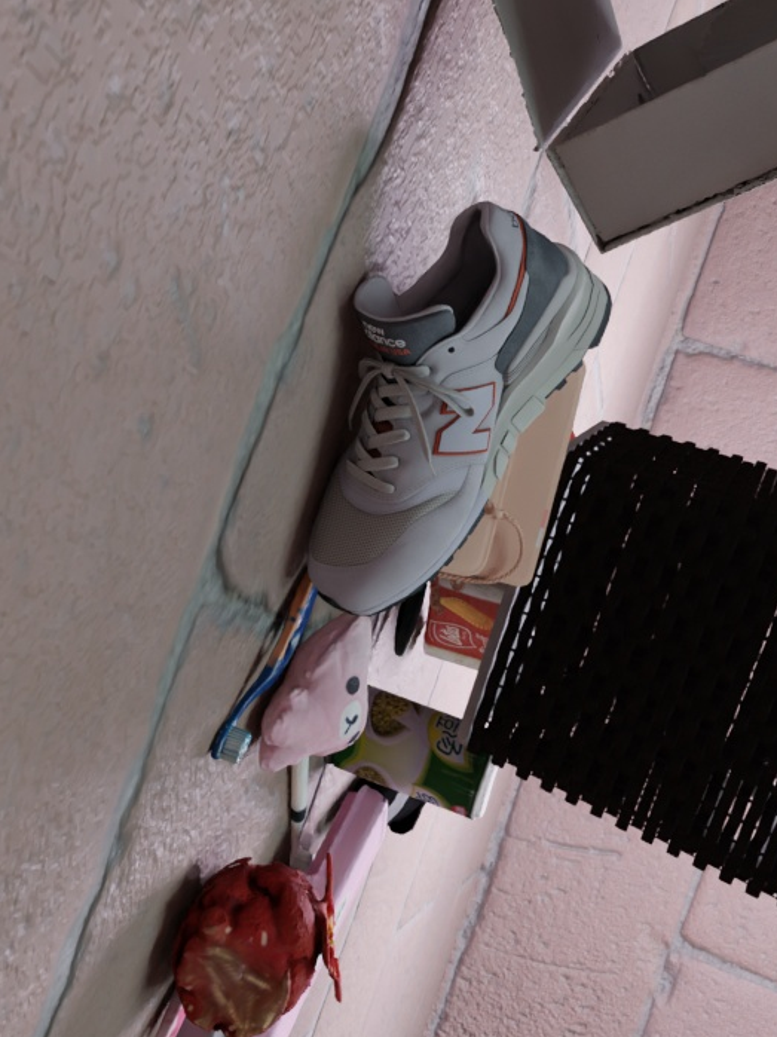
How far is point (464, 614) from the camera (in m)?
1.10
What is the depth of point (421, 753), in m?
0.97
